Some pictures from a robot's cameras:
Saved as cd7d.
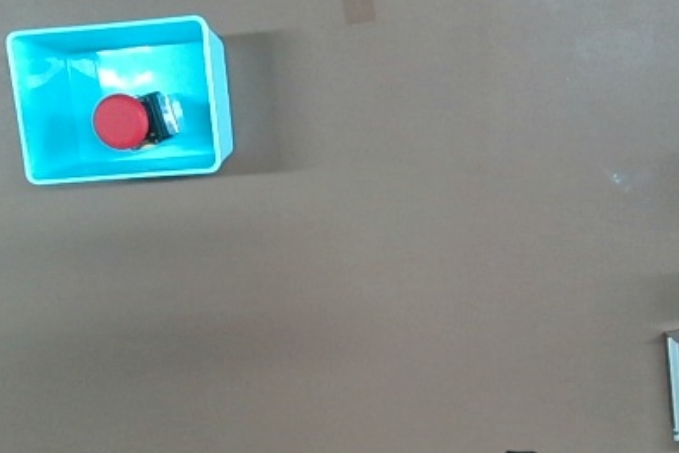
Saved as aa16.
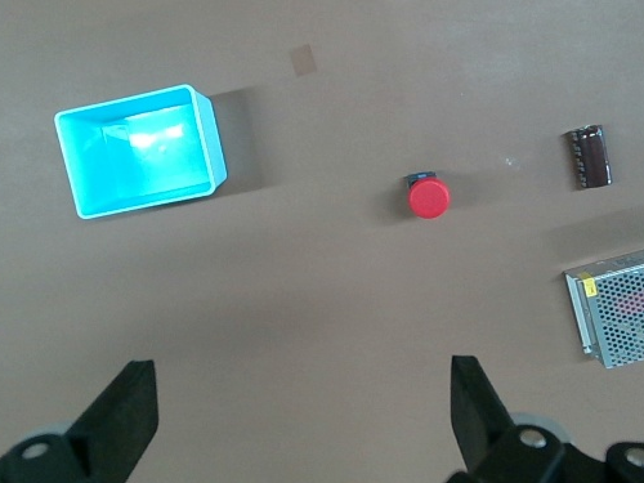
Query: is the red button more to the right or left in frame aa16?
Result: right
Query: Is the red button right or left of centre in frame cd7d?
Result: left
